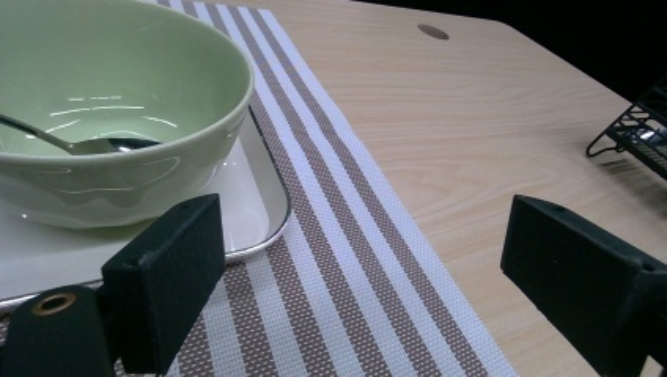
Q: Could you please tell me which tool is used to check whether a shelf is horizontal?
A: A spirit level.
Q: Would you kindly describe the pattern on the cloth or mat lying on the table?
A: It has alternating light and brownish-grey stripes with a woven texture.
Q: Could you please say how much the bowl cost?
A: I can't tell from a photo.
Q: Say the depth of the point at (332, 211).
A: 20.1 cm
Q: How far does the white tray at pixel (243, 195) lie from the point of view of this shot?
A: 18.8 cm
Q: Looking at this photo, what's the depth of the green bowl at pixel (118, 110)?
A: 18.7 cm
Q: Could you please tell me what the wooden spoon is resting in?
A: The spoon is resting in a bowl, but it looks like shiny metal rather than wood.
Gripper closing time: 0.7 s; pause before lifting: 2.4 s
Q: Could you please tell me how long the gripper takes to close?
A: The gripper takes 0.7 s to close.
